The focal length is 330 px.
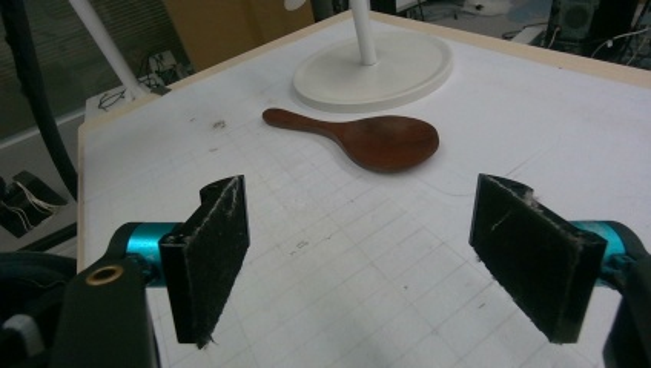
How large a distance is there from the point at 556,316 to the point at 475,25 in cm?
244.9

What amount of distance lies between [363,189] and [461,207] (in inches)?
3.13

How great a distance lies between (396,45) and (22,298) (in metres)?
0.559

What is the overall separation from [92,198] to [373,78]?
347 mm

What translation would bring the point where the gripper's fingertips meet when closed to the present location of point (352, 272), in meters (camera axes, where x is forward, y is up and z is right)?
(0.116, -0.054, 0.009)

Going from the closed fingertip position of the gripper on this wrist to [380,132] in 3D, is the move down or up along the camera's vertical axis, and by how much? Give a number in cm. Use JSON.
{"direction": "up", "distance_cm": 5.5}

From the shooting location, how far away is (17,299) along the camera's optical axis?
38.0cm

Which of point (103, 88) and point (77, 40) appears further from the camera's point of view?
point (103, 88)

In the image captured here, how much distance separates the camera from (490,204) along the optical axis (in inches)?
3.53

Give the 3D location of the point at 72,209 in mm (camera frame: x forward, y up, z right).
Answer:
(1532, -121, -1170)

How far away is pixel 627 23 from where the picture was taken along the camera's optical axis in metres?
1.306

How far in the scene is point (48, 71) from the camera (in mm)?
2299

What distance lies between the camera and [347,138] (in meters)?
0.326

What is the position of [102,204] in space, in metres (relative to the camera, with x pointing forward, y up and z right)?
(0.350, -0.023, -0.236)

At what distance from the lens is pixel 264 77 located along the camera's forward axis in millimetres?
507

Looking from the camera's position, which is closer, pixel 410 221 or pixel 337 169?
pixel 410 221

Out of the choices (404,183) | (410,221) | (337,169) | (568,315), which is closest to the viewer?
(568,315)

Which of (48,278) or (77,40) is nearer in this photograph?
(48,278)

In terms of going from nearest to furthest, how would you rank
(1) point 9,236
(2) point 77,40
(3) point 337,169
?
(3) point 337,169 < (1) point 9,236 < (2) point 77,40

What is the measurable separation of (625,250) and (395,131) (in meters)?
0.259

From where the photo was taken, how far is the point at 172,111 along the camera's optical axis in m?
0.490

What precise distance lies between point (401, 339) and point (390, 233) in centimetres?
7.6

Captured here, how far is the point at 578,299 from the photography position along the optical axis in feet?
0.213

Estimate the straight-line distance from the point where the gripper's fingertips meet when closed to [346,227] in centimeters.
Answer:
14.9

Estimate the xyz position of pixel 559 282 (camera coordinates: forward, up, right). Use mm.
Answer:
(66, -20, 47)

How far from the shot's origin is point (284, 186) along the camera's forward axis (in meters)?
0.310

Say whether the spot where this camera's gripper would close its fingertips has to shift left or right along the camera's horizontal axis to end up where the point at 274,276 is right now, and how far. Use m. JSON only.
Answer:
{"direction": "left", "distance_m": 0.046}
